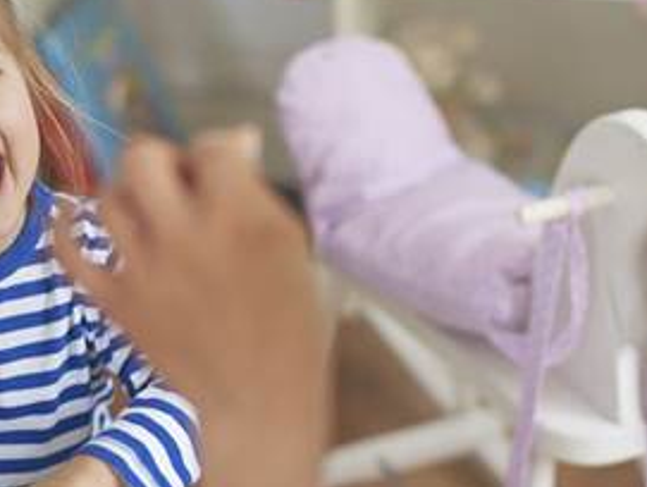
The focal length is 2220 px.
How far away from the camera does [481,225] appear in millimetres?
2047

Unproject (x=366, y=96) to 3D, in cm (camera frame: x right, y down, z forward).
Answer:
(4, -15, 223)

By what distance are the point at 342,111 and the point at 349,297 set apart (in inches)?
25.1

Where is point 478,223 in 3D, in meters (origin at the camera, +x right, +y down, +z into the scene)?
(0.14, -0.02, 2.05)

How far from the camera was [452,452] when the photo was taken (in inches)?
99.1

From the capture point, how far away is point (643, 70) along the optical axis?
3.01 m

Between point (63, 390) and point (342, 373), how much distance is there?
1238 millimetres

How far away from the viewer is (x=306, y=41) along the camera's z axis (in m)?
3.12

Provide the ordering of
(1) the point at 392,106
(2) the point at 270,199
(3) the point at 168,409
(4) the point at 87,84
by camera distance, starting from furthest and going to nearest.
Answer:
(4) the point at 87,84, (1) the point at 392,106, (3) the point at 168,409, (2) the point at 270,199

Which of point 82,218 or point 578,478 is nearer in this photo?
point 82,218

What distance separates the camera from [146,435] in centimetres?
144

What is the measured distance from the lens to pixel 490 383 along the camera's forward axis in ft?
6.53

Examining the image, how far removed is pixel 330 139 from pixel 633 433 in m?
0.50

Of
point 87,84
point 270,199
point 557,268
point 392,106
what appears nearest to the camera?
point 270,199

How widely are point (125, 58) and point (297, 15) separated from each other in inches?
11.2

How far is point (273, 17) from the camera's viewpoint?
10.2 feet

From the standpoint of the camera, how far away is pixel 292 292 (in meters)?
0.78

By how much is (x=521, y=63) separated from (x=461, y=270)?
3.61 feet

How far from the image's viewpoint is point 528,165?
285 cm

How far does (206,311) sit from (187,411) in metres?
0.71

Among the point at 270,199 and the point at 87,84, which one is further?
the point at 87,84

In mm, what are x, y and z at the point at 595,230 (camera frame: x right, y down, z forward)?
(216, -10, 1783)

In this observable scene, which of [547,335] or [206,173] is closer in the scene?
[206,173]
